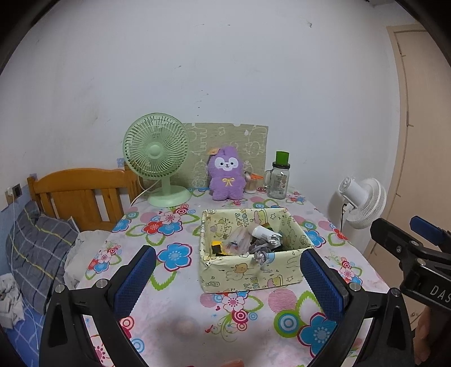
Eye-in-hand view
**Question:** How far is the purple plush toy at <227, 182> located from the pale yellow fabric box at <240, 273>? Measure in inches.
**Answer:** approximately 16.4 inches

**Question:** From this photo, how wide is the purple plush toy at <227, 182>? Measure in inches.
**Answer:** approximately 5.0 inches

**Question:** Which is closer to the camera if you compare the pale yellow fabric box at <240, 273> and the green desk fan at <155, 144>?
**Answer:** the pale yellow fabric box

**Question:** What's the depth to the purple plush toy at <227, 182>? Measure in inches.
**Answer:** approximately 25.1 inches

